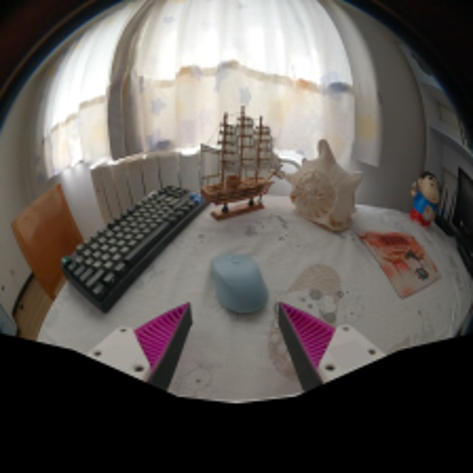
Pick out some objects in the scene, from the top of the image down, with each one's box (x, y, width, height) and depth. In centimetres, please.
- wooden model ship: [201, 106, 80, 114], 36.1 cm
- white conch shell: [285, 139, 78, 91], 36.4 cm
- white radiator: [91, 150, 209, 74], 68.3 cm
- black keyboard: [61, 186, 146, 127], 20.6 cm
- blue computer mouse: [211, 253, 57, 60], 20.6 cm

